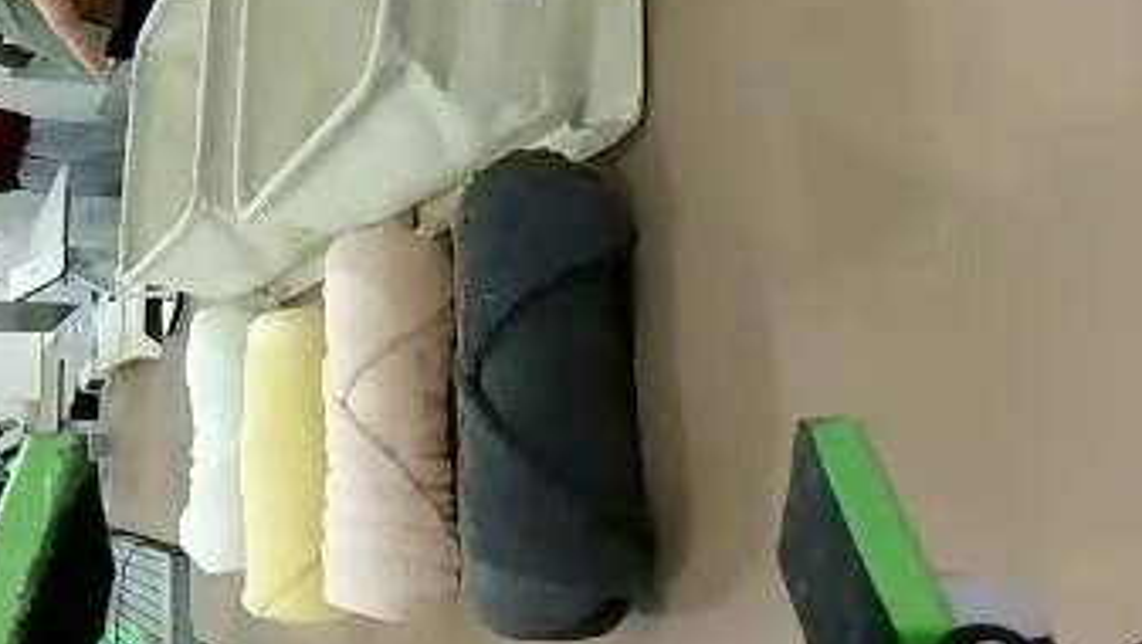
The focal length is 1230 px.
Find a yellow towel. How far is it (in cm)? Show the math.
Location: (279, 438)
Edges: (278, 315), (292, 623)
Size in pixels = √((292 - 278)² + (623 - 315)²) = 308 px
Physical size ≈ 20.8 cm
Depth = focal length × physical size / size in pixels = 1230 × 20.8 / 308 = 83.1 cm
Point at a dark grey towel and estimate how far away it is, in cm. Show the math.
Location: (550, 472)
Edges: (531, 153), (563, 640)
Size in pixels = √((563 - 531)² + (640 - 153)²) = 488 px
Physical size ≈ 20.8 cm
Depth = focal length × physical size / size in pixels = 1230 × 20.8 / 488 = 52.4 cm
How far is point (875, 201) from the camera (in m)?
0.414
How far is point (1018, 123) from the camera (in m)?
0.358
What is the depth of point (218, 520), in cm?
94.1
